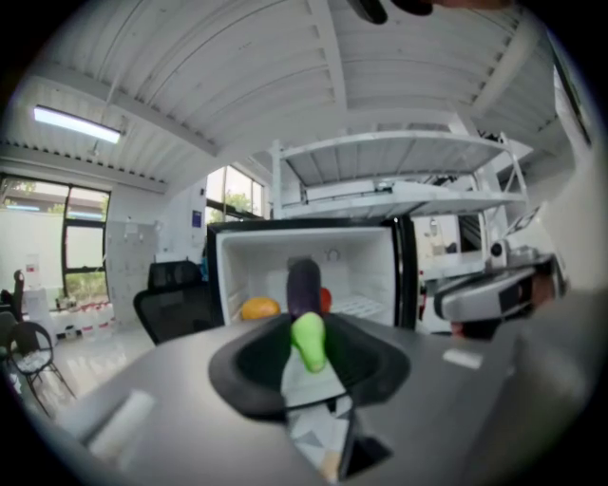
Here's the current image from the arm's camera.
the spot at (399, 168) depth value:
109 cm
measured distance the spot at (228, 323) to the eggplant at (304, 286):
21 cm
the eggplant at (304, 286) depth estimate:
12 cm
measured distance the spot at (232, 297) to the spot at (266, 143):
203 cm
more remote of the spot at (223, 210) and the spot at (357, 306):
the spot at (223, 210)
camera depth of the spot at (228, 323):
23 cm
